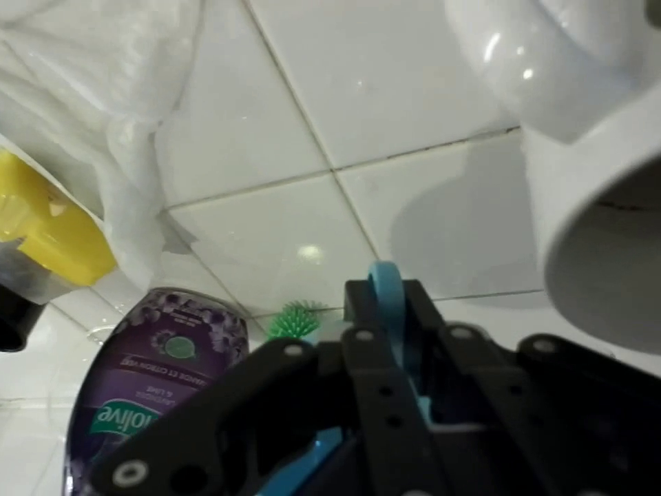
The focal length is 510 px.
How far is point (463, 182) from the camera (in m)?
0.229
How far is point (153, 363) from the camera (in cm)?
31.7
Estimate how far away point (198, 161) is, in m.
0.252
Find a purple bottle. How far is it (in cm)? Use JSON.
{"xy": [153, 379], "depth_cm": 31.1}
